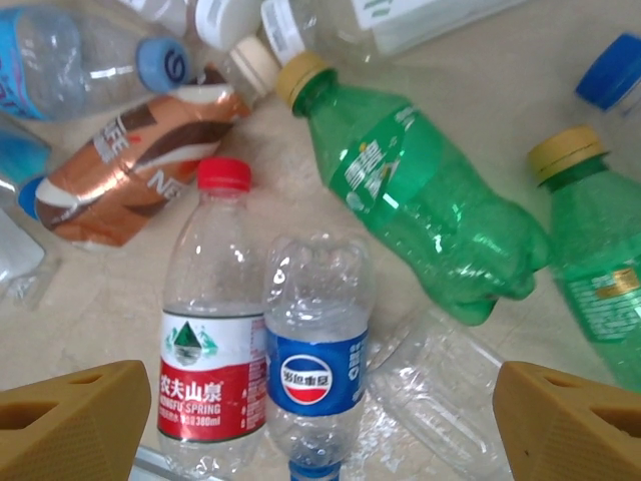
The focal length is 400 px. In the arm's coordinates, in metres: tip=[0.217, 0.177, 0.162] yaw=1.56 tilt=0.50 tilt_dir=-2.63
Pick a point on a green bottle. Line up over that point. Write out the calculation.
Green bottle: pixel (475, 250)
Spot straight below the gripper: (388, 285)
Gap right in the picture ≈ 0.044 m
Gap up in the picture ≈ 0.025 m
Picture right, in the arm's axes = (cos(yaw), sin(yaw)) = (cos(1.56), sin(1.56)) = (0.011, 1.000)
Picture up, in the arm's axes = (-sin(yaw), cos(yaw)) = (-1.000, 0.011)
Move = gap right × picture right + gap up × picture up = 0.044 × (0.011, 1.000) + 0.025 × (-1.000, 0.011) = (-0.025, 0.044) m
New position = tip + move = (0.217, 0.177) + (-0.025, 0.044) = (0.192, 0.221) m
Distance to move = √((-0.025)² + 0.044²) = 0.051 m
Lined up before the move (within 0.02 m)? 0.051 ≥ 0.02, so no
